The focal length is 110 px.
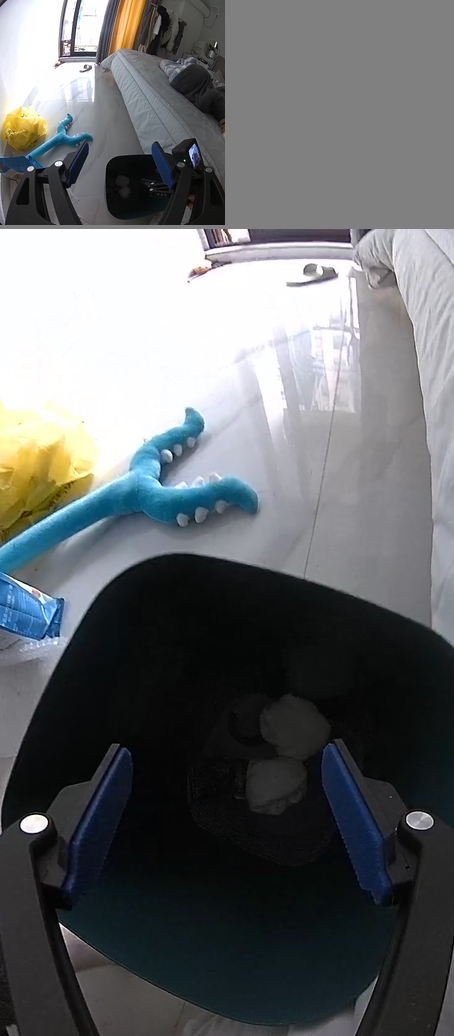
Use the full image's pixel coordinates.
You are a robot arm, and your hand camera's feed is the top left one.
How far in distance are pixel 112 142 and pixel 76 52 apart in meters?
1.909

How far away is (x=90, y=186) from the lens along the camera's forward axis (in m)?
0.463

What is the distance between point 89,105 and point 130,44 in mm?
1396

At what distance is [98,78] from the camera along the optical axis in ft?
4.323

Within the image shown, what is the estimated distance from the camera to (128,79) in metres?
0.667

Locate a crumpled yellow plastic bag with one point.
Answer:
(24,127)

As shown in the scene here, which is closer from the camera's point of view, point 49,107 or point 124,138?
point 124,138

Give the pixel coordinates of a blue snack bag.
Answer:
[14,167]

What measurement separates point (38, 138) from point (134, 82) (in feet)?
2.399

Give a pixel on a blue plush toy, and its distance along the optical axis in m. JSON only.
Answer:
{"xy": [64, 137], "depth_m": 0.610}

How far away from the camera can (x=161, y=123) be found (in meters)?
0.366

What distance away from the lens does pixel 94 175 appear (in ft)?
1.683

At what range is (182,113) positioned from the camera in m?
0.313

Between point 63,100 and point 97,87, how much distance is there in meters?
0.410

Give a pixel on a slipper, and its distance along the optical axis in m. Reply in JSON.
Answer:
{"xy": [86, 68], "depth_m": 1.496}

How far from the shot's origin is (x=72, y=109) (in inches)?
33.82

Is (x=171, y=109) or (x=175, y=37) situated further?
(x=175, y=37)

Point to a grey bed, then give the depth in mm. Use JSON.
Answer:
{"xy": [155, 107], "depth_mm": 411}

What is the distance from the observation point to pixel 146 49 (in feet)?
4.839

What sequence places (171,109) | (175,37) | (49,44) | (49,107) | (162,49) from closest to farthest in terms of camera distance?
(171,109) → (49,107) → (49,44) → (175,37) → (162,49)

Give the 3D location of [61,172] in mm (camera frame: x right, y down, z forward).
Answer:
(-40, 46, 67)

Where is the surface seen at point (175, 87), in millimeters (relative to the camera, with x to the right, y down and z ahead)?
(294, -117, 431)
